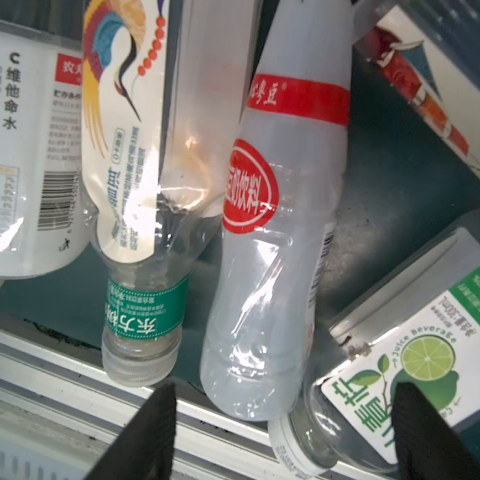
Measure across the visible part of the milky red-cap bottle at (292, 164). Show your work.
Real size ≈ 4.3 cm
Edge pixels: (231, 155), (343, 173)
Size in pixels = √((343 − 231)² + (173 − 155)²) = 113 px
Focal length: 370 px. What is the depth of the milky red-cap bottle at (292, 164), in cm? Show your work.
Distance from the camera = focal length × real size / size in pixels = 370 × 4.3 / 113 = 14.1 cm
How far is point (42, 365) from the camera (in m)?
0.262
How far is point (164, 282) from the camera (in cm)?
17.1
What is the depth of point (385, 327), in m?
0.169
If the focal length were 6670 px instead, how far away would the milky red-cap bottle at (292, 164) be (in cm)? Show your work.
Distance from the camera = focal length × real size / size in pixels = 6670 × 4.3 / 113 = 253.8 cm
